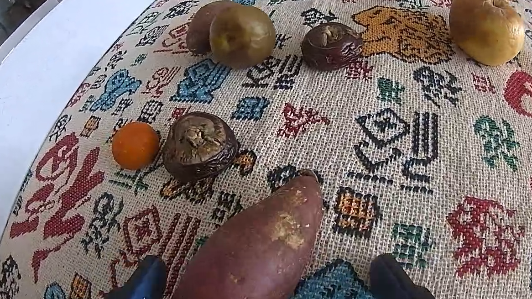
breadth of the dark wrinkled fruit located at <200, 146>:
1.7 inches.
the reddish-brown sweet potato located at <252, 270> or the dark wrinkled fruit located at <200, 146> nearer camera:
The reddish-brown sweet potato.
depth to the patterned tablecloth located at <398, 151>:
5.5 inches.
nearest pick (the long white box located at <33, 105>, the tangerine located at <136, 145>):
The tangerine.
